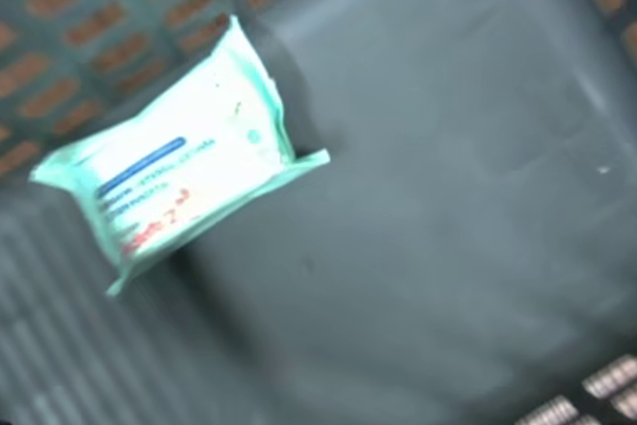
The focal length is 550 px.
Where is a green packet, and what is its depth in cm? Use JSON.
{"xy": [171, 171], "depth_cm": 24.7}
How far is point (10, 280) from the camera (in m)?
0.281
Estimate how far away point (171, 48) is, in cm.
24.7
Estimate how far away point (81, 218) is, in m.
0.278
